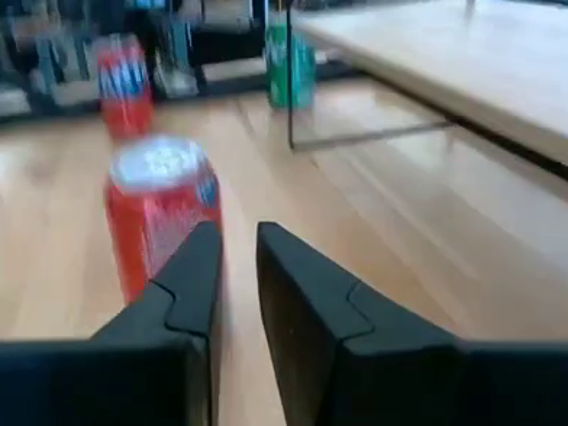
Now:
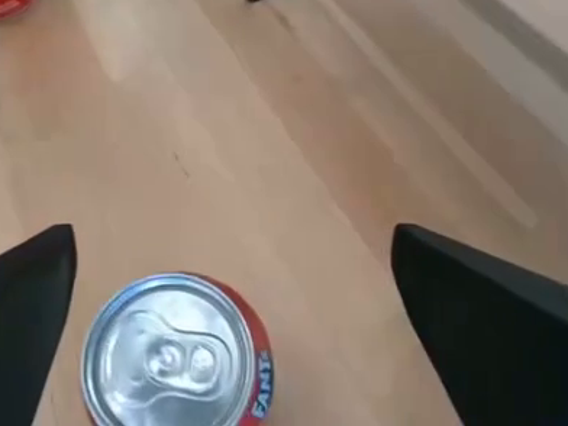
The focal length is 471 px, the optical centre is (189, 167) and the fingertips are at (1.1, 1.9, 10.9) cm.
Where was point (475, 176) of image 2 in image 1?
[437, 247]
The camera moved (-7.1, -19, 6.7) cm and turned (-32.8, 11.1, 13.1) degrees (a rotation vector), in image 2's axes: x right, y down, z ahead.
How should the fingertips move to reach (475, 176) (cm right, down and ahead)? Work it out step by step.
Same point in image 1: (437, 247)
Lens distortion: small
With the camera's turn undone = (437, 247) rotated by (32.8, -11.1, -13.1) degrees = (327, -80)
Shift in y = -80 - 176 = -256 px
Pixels from centre = -80 - 167 = -247 px
Depth = (focal length · move down - pixels from centre · move ahead) / shift = (471 · (-19) - (-247) · 6.7) / (-256) = (-8949 - (-1654.9)) / (-256) = -7294.1 / (-256) = 28.5 cm
Right of the camera ≈ 17.5 cm
Down from the camera ≈ 0.5 cm
From the fingertips = (right, down, depth) - fingertips = (17.5, 0.5, 28.5) - (1.1, 1.9, 10.9) = (16.4, -1.4, 17.6) cm
Between the fingers? no
